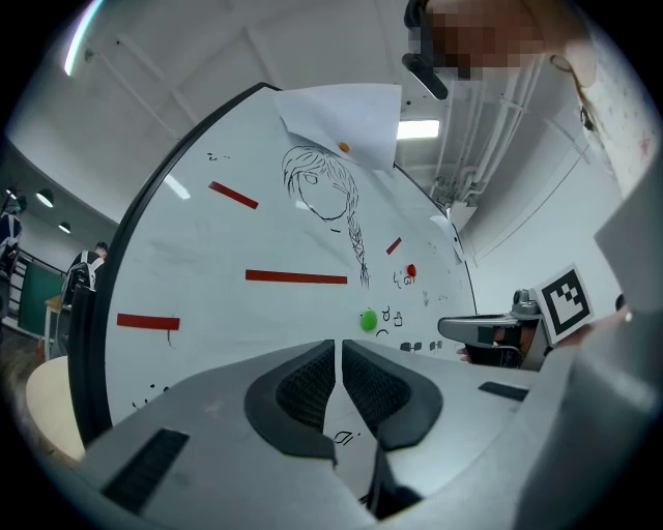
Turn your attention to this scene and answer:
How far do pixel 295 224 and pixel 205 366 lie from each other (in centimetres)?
18.3

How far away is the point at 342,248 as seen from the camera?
9.03 inches

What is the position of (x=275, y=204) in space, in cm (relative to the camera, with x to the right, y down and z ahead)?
(-7.6, -7.8, 18.7)

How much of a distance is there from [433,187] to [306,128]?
2389mm

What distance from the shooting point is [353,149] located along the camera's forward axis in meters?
0.346

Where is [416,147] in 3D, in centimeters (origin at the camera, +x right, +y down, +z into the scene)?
(125.5, -178.6, 187.7)

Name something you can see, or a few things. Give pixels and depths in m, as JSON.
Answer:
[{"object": "round green magnet", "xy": [368, 321], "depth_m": 0.216}, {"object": "round red magnet", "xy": [410, 271], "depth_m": 0.320}, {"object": "small orange magnet", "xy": [344, 148], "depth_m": 0.330}]

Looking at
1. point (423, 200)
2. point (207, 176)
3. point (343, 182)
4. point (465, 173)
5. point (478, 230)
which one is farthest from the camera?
point (478, 230)

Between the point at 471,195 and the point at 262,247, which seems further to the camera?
the point at 471,195

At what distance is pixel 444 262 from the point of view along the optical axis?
1.668 feet

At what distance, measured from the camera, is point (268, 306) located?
0.489 ft

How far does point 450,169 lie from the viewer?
2097mm

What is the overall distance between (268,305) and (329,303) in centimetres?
7.4

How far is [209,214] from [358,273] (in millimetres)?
206

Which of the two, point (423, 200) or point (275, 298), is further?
point (423, 200)

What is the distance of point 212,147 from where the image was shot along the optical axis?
15.3 centimetres

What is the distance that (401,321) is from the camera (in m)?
0.260

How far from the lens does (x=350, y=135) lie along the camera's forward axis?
334mm
